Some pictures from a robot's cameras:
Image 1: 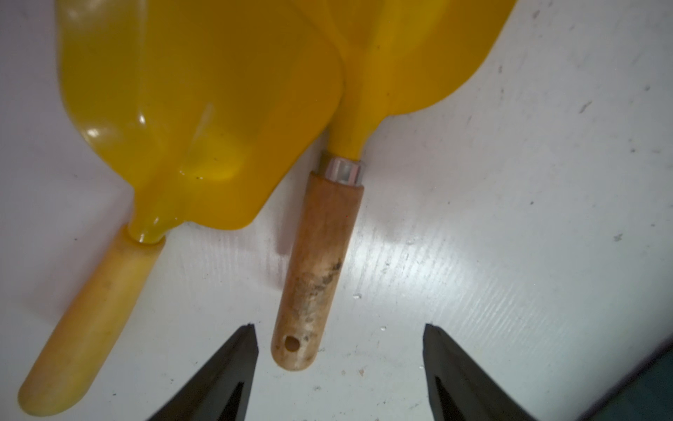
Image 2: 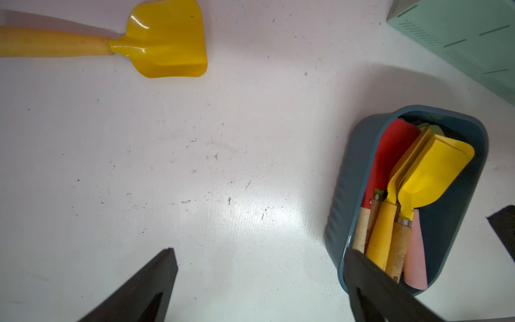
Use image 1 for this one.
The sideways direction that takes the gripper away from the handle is right.
